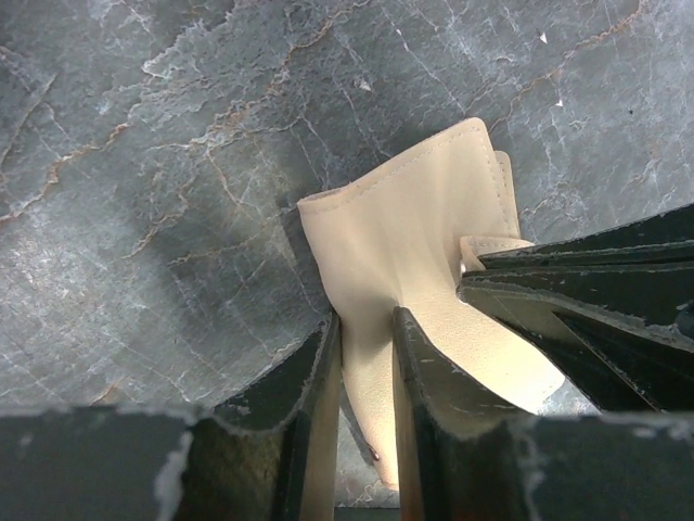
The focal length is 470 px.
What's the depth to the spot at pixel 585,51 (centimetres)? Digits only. 17.1
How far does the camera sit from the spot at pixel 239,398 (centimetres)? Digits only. 8.3
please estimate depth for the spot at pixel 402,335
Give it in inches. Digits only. 4.7
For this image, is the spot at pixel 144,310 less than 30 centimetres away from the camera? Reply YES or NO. YES
